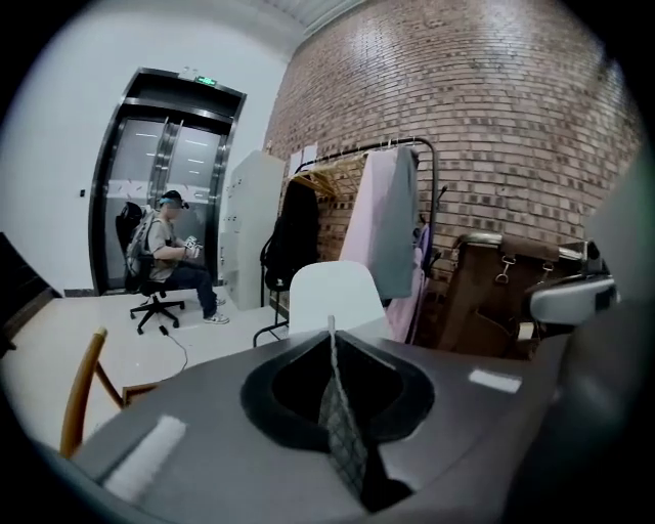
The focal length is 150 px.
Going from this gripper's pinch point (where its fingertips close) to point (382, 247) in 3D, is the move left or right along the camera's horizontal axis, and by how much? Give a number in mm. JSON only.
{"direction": "right", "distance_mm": 155}

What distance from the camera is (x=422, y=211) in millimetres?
775

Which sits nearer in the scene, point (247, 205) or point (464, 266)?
point (464, 266)

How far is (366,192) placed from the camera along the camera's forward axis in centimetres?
50.2

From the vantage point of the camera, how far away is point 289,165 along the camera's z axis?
164.0 centimetres

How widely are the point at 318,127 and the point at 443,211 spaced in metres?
1.44

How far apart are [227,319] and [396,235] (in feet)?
5.82

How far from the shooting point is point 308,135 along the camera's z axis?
4.623 ft

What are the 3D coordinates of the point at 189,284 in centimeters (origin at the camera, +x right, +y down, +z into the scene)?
(-130.2, 24.0, 116.3)

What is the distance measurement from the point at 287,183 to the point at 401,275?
169.7 cm

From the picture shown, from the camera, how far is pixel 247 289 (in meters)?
1.66

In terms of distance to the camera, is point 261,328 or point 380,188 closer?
point 380,188

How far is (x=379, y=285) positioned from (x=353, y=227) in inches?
8.47

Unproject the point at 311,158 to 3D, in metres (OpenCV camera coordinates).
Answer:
(-0.163, -1.001, 1.375)

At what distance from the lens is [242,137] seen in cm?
194.8

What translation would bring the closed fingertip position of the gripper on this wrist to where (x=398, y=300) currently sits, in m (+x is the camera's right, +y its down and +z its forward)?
(0.259, 0.105, 0.436)

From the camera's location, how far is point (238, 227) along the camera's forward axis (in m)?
1.59

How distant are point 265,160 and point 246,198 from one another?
0.49 metres

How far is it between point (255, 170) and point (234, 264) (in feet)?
3.52

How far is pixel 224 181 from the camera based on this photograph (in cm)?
197.2

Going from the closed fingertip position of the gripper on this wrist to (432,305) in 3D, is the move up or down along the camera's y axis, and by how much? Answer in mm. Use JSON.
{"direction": "down", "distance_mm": 204}

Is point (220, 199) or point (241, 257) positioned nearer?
point (241, 257)

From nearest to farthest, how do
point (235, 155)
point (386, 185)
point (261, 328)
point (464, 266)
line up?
point (464, 266) → point (386, 185) → point (261, 328) → point (235, 155)

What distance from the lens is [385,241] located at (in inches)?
17.56

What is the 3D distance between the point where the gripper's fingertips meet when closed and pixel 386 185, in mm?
488

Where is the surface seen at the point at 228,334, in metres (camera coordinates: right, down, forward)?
(-0.949, 0.724, 1.244)

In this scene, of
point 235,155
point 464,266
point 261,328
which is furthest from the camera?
point 235,155
